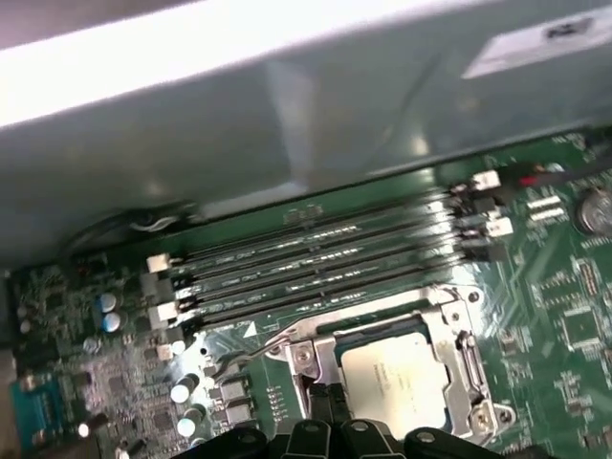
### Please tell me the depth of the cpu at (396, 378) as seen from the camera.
It's 163 millimeters away.

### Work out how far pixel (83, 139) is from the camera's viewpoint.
Estimated at 69 millimeters.

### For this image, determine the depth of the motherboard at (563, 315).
Depth: 172 millimeters.

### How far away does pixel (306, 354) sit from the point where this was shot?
Roughly 166 millimeters.

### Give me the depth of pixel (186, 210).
Roughly 165 millimeters.

